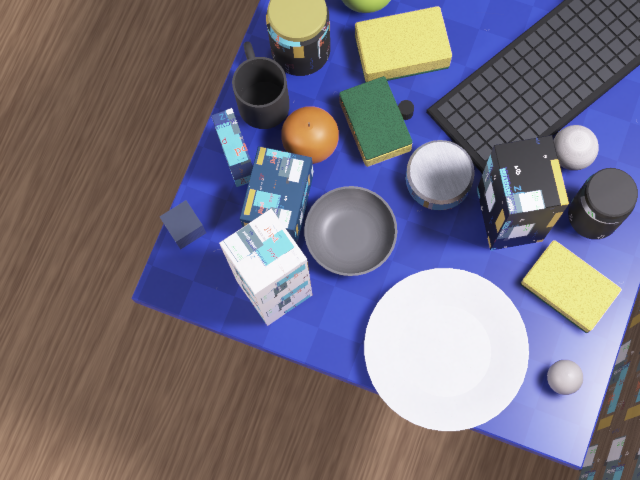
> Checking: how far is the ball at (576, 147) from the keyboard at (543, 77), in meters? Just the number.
0.12
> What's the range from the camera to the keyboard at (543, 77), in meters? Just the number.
1.42
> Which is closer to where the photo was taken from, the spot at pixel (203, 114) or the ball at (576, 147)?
ball at (576, 147)
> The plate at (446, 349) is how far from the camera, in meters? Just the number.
1.34
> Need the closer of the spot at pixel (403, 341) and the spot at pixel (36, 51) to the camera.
spot at pixel (403, 341)
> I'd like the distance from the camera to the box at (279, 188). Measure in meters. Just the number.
1.33
